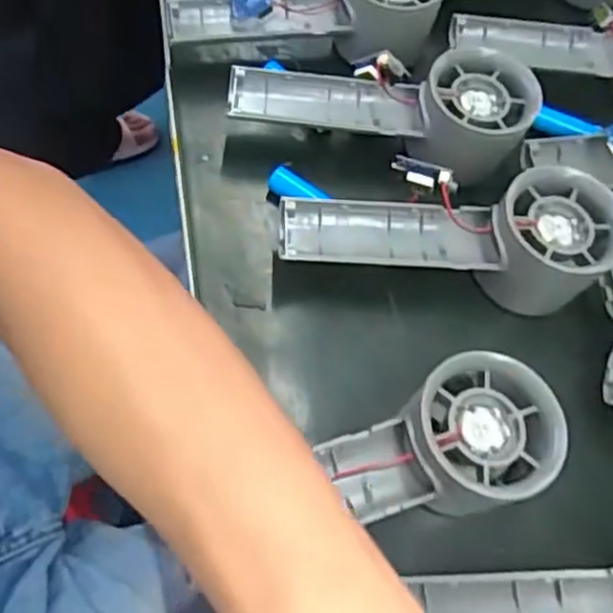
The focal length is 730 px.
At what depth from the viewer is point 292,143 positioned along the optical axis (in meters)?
0.42

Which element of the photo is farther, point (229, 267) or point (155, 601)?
point (155, 601)

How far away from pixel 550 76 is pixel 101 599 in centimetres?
40.9

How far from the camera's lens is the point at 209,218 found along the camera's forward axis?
386 millimetres

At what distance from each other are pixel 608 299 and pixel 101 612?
33.6 centimetres

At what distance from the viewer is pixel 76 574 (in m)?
0.49

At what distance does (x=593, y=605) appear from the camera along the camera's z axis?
31.4 cm

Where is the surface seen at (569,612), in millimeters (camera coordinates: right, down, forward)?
(100, 116, 315)

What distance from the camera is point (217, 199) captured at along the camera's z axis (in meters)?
0.39

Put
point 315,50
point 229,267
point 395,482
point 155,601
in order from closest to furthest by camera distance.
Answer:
point 395,482 < point 229,267 < point 315,50 < point 155,601

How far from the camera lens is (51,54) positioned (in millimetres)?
808

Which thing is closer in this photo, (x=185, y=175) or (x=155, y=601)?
(x=185, y=175)

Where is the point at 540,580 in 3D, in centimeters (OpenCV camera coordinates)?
(8.9, 10.4, 31.0)

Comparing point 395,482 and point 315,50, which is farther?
point 315,50

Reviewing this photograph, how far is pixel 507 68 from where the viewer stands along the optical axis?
38.6 cm

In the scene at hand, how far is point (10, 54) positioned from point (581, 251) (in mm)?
741

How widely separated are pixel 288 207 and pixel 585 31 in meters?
0.22

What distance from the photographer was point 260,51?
0.43 meters

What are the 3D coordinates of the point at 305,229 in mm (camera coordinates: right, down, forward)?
(-1, -39, 364)

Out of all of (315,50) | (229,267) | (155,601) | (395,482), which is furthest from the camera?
(155,601)

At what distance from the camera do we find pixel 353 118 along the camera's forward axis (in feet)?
1.32

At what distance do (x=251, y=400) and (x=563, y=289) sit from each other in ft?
0.66

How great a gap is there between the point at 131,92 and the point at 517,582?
0.71 meters
